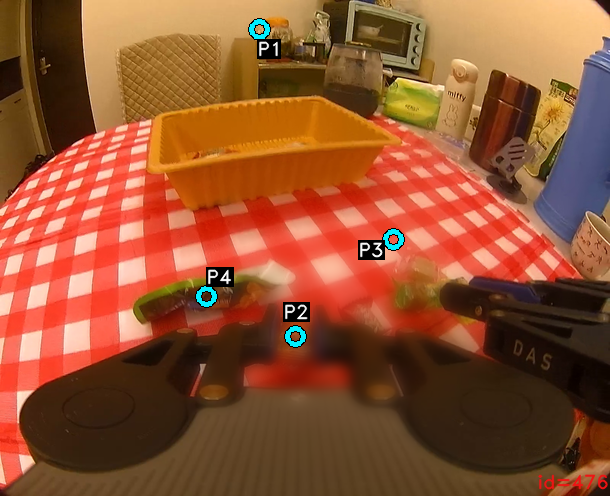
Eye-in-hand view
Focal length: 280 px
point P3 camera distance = 27.3 cm
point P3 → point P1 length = 124.5 cm
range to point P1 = 102.5 cm
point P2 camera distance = 13.2 cm
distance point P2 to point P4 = 7.9 cm
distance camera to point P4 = 18.2 cm
